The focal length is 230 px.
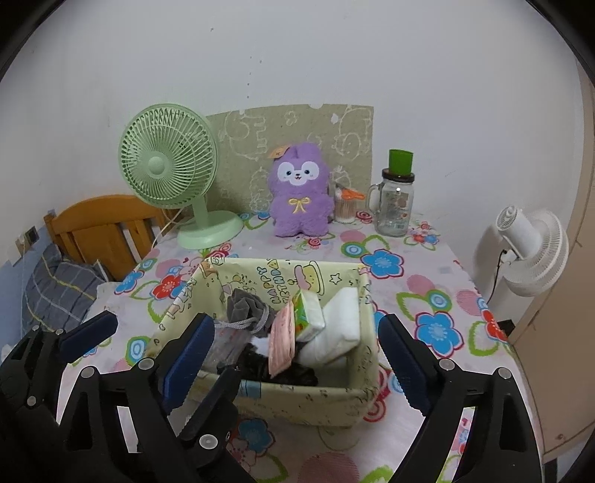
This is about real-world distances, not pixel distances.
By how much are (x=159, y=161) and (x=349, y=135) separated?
42.4 centimetres

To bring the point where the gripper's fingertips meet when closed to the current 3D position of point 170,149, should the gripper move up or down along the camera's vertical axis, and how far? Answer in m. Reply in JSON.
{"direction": "up", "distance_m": 0.216}

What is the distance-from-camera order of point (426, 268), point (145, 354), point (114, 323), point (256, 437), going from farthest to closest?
point (426, 268)
point (256, 437)
point (145, 354)
point (114, 323)

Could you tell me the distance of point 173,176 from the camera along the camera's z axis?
349 millimetres

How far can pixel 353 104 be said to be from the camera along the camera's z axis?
0.447 metres

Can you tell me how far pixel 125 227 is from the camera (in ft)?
2.189

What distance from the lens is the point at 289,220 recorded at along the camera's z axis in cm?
47.4

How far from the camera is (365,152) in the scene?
51.2 cm

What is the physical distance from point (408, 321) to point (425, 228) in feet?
1.022

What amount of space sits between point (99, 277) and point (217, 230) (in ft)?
2.281

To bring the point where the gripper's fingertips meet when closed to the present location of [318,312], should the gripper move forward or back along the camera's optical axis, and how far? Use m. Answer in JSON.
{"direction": "forward", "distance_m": 0.103}

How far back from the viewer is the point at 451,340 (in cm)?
24.6

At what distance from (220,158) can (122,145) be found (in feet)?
0.907

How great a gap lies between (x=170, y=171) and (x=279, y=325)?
318 millimetres

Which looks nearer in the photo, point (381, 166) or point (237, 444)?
point (237, 444)

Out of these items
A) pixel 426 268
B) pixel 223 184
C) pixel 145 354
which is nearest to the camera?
pixel 145 354

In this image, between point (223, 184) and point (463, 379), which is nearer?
point (463, 379)

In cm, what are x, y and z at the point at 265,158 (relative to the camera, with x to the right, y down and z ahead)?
(-7.7, -24.5, 54.1)

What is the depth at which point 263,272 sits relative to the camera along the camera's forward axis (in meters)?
0.265

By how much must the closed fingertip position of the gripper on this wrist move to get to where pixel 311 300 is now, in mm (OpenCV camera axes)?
(15, 13, 114)

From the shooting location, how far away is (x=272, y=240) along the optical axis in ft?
1.609

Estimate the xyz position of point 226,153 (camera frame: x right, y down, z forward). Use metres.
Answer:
(-0.181, -0.264, 0.537)

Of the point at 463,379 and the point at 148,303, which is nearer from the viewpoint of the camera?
the point at 463,379

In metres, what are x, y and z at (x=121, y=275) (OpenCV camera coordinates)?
(-0.753, 0.088, 0.777)

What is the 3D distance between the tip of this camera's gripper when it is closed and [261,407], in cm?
9.8

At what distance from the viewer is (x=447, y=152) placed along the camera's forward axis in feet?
1.559
